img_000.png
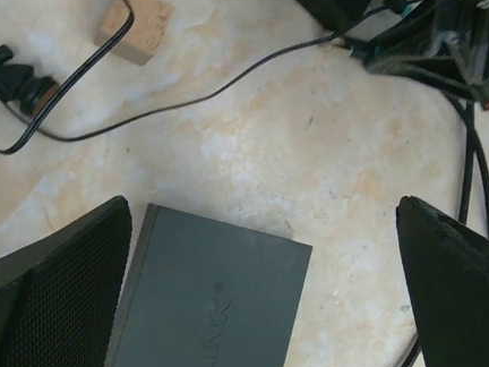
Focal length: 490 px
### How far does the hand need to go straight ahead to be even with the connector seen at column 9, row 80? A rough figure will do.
0.10 metres

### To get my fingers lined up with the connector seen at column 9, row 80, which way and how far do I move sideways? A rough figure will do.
Left: 0.13 metres

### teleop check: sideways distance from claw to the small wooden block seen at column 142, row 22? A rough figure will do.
Left: 0.06 metres

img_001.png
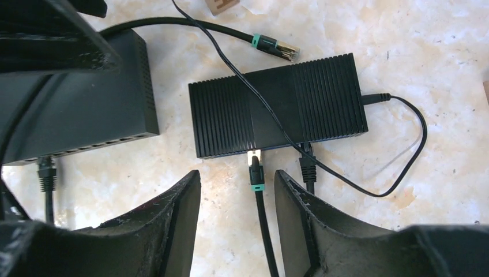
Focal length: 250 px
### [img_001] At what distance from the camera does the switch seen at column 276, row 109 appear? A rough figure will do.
0.20 metres

